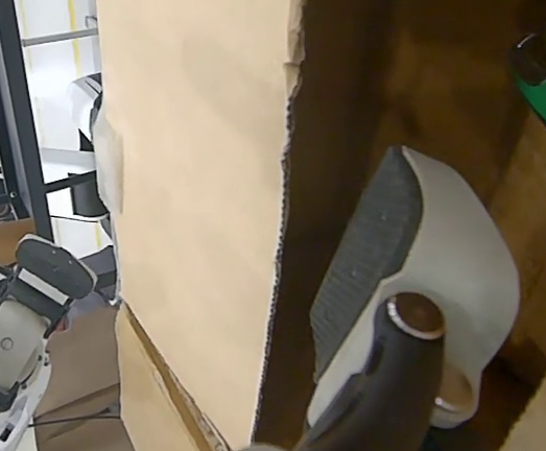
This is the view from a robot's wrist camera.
Say how far the surface at (369,207) is from the surface at (408,294). Answer in a sentence. Answer: I get 0.9 in.
The surface at (408,294) is how far from the camera? Tell me briefly. Answer: About 3.4 in from the camera.
What's the camera's distance to the surface at (383,183)? Tell me briefly. Answer: Somewhere near 4.0 in.
What distance separates the surface at (445,428) from the camera? Tell me briefly. Answer: About 3.6 in.
